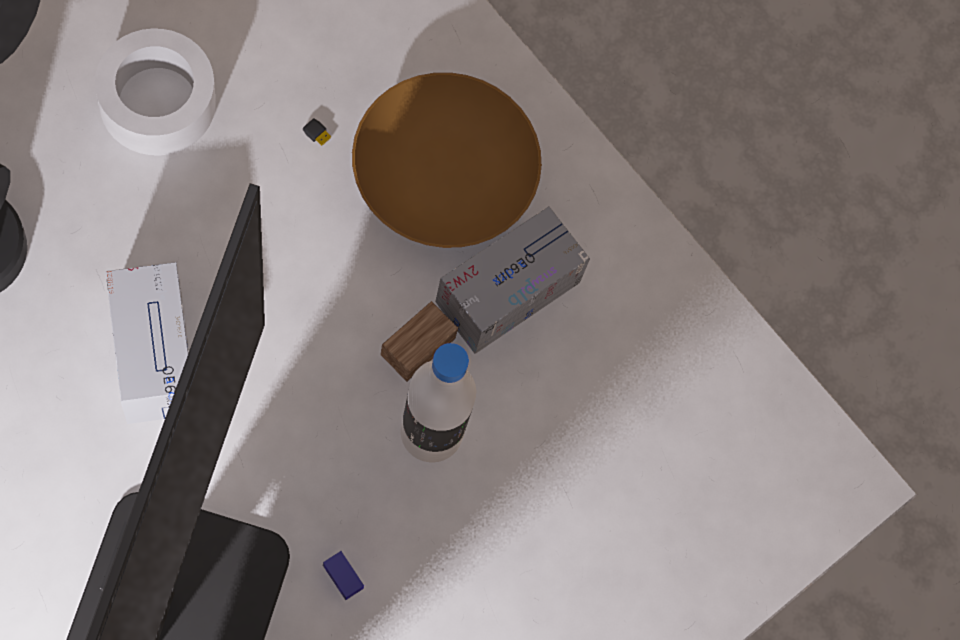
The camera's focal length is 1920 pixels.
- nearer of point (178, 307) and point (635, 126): point (178, 307)
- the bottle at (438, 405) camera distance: 1.7 m
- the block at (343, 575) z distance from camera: 1.8 m
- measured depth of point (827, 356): 2.8 m
